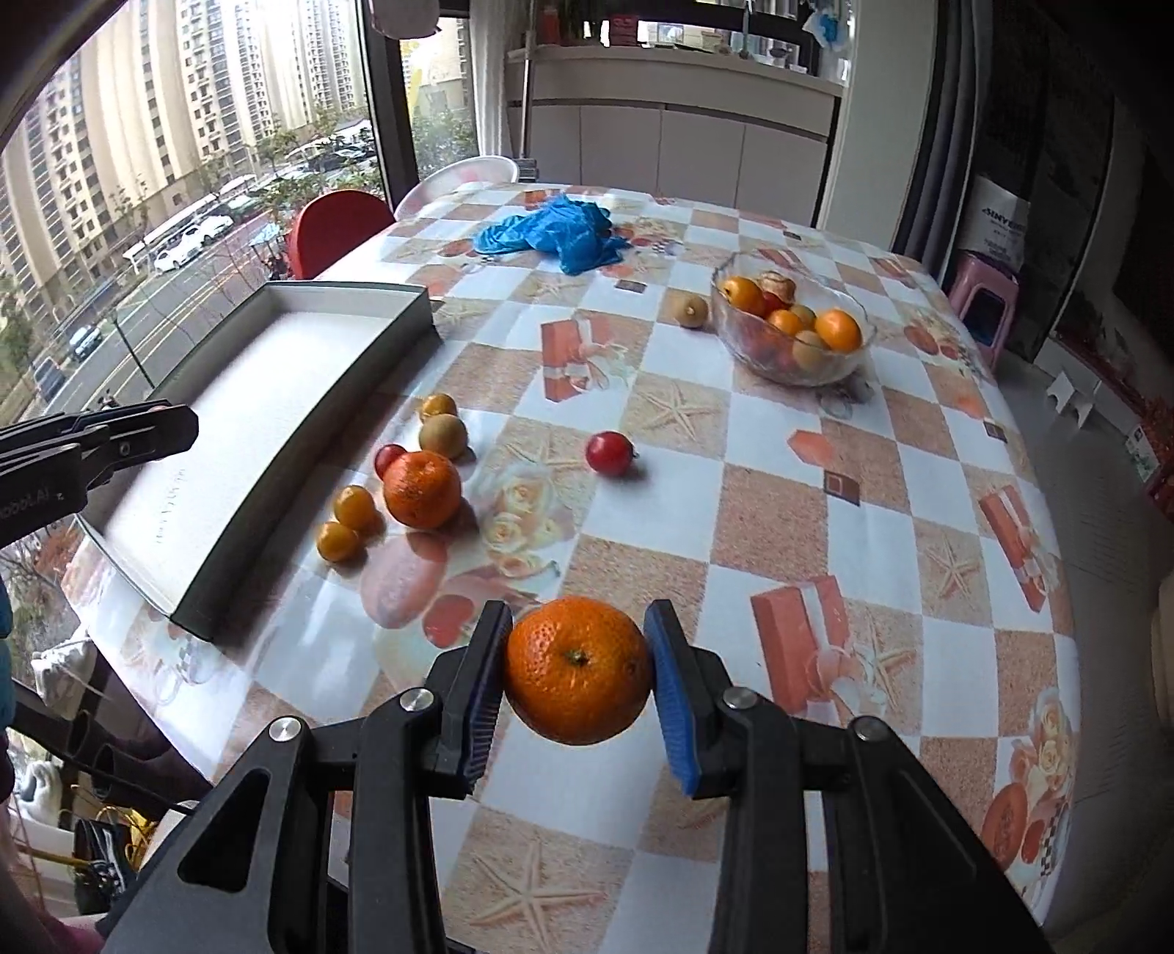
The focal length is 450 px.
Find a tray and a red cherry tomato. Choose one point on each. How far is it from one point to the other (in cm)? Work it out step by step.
Tray: at (287, 369), depth ~ 30.0 cm
Red cherry tomato: at (609, 452), depth ~ 22.4 cm
Offset across the image ~ 26.4 cm
Depth offset = 30.0 - 22.4 = 7.6 cm
Distance = sqrt(offset across the image**2 + depth offset**2) = sqrt(26.4**2 + 7.6**2) = 27.5 cm
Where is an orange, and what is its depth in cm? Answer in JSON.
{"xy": [577, 657], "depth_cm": 9.4}
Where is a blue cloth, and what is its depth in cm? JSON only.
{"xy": [569, 230], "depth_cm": 38.0}
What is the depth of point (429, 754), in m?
0.065
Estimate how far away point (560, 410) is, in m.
0.265
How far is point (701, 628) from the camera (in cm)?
18.6
